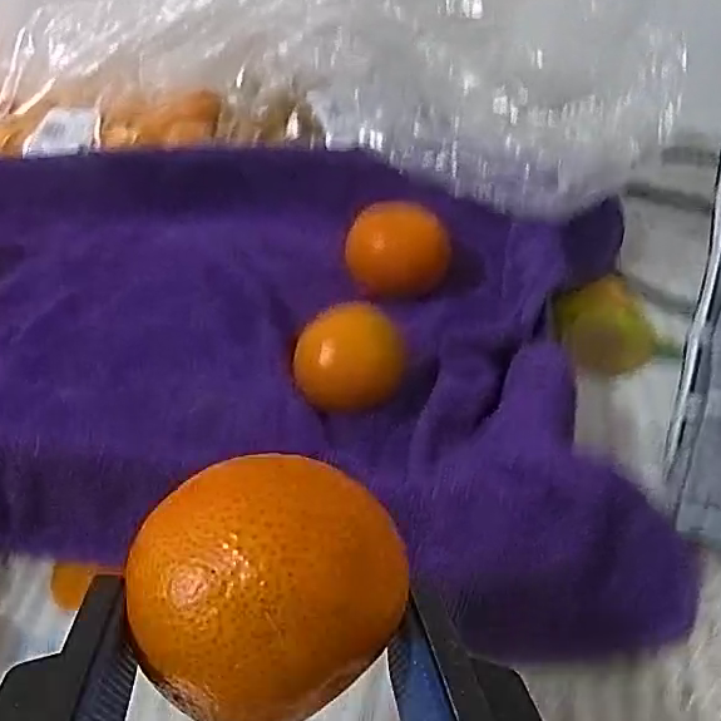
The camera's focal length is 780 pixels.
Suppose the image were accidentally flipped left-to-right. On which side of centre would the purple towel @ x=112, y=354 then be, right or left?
Right.

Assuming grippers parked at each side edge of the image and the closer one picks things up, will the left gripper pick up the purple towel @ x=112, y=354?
Yes.

